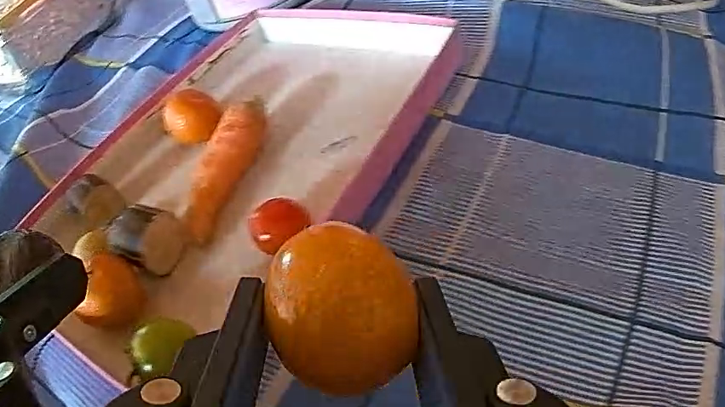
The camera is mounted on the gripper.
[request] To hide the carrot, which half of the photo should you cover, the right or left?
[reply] left
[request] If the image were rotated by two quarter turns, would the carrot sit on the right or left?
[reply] right
